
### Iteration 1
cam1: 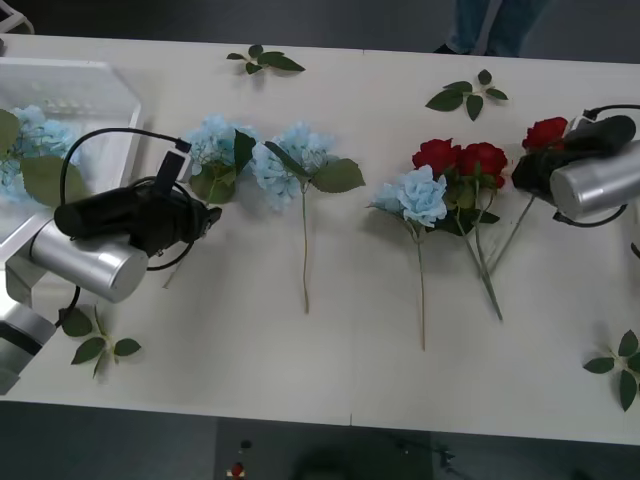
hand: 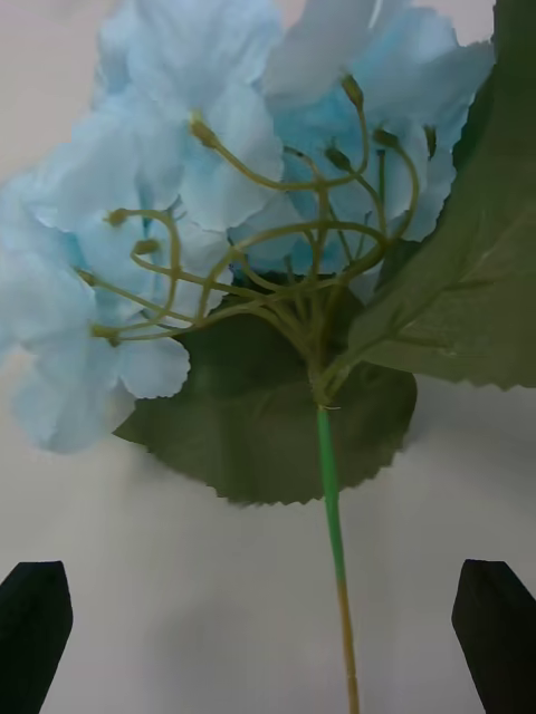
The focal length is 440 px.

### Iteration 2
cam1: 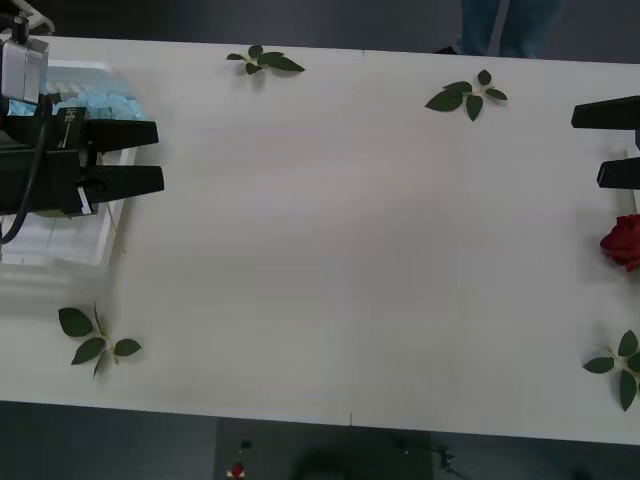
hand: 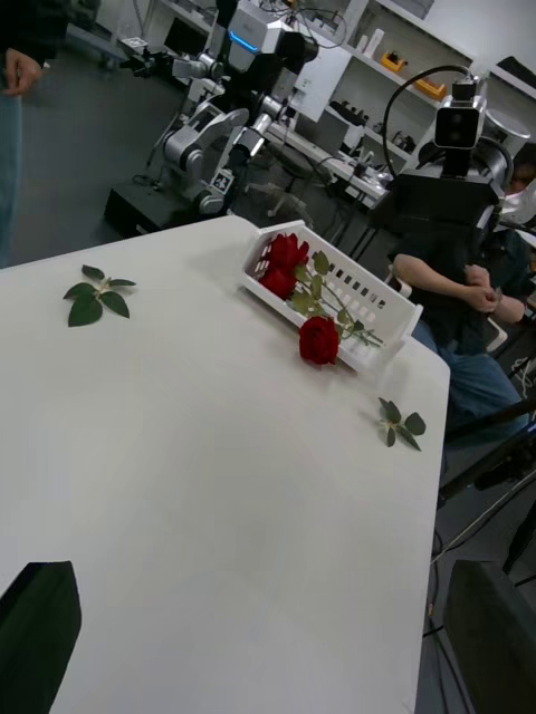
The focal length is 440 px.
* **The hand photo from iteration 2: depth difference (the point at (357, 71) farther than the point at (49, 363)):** 4.679m
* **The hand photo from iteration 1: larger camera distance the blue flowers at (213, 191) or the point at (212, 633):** The point at (212, 633)
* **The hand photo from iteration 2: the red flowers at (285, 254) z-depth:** 0.906m
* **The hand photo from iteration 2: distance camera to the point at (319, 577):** 0.498m
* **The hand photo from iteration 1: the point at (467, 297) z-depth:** 0.108m
